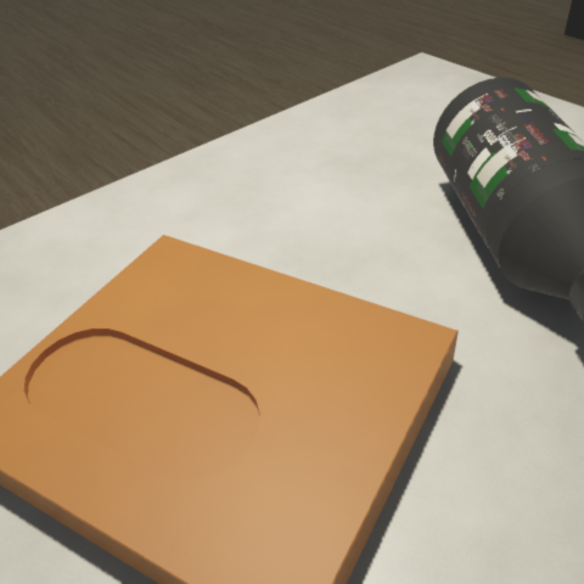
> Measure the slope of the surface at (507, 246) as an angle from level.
86 deg
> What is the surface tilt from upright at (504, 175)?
41 deg
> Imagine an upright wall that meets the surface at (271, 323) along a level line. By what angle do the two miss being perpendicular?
0 deg
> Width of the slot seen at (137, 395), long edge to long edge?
49mm
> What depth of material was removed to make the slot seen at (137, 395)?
4mm
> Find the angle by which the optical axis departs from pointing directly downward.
48 deg
